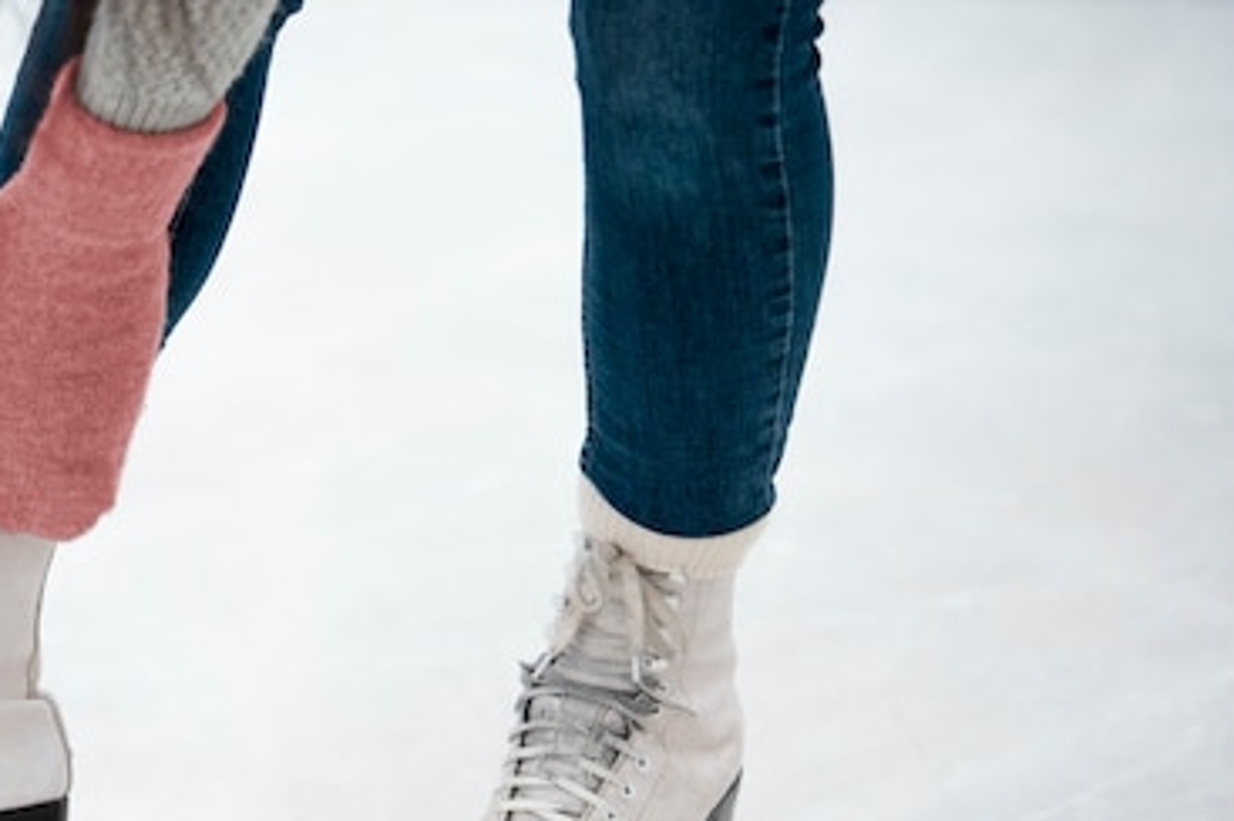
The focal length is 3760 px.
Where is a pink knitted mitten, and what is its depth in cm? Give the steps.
Position in the image: (68, 314)
Endpoints: (21, 529), (75, 62)
Apparent size = sqrt((75 - 21)^2 + (529 - 62)^2) = 470 px
Real size ≈ 19.4 cm
Depth = focal length * real size / apparent size = 3760 * 19.4 / 470 = 155.2 cm
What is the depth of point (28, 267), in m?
1.529
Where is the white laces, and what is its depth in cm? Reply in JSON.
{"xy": [586, 704], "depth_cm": 165.8}
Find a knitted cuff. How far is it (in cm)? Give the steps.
Position in the image: (664, 546)
Endpoints: (580, 516), (741, 563)
Apparent size = sqrt((741 - 580)^2 + (563 - 516)^2) = 168 px
Real size ≈ 7.3 cm
Depth = focal length * real size / apparent size = 3760 * 7.3 / 168 = 163.4 cm
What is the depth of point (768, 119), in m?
1.526
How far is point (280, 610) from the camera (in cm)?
206.5
